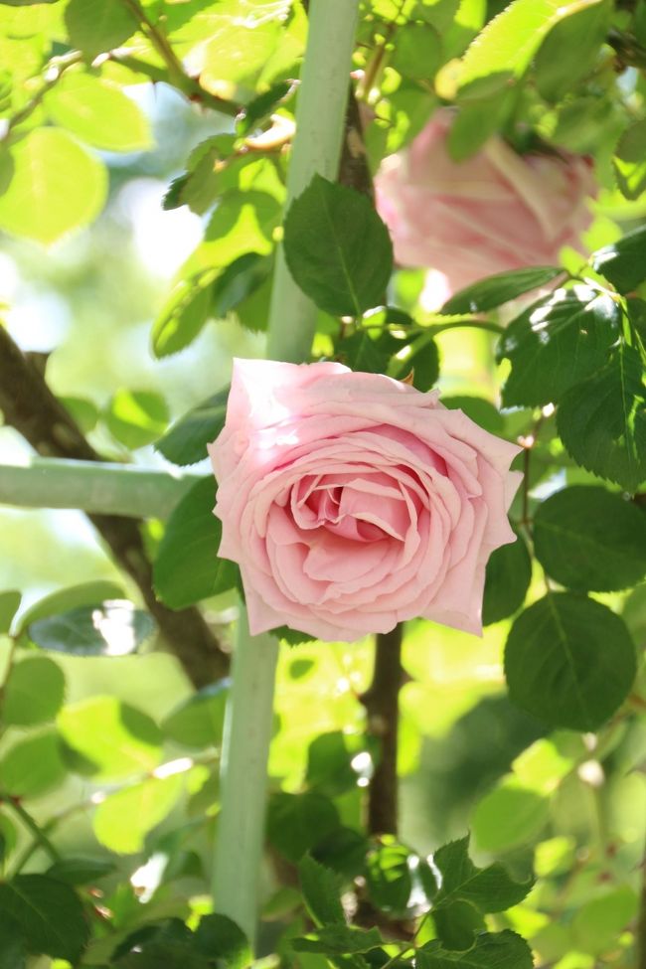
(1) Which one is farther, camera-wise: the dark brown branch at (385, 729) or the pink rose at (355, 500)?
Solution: I think the dark brown branch.
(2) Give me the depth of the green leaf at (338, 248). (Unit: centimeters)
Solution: 55.2 centimeters.
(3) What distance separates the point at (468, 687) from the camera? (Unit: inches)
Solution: Roughly 31.5 inches from the viewpoint.
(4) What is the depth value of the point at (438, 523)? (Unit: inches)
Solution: About 19.5 inches from the camera.
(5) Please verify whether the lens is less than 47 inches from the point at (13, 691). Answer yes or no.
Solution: yes
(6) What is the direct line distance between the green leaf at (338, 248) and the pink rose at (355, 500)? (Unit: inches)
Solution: About 3.7 inches apart.
